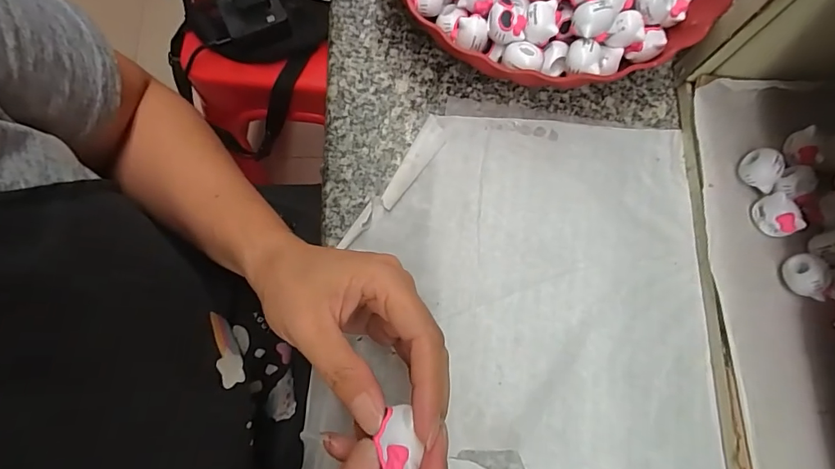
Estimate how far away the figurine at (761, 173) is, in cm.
27.4
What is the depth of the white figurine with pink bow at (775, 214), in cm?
26.7
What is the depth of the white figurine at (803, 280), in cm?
25.7
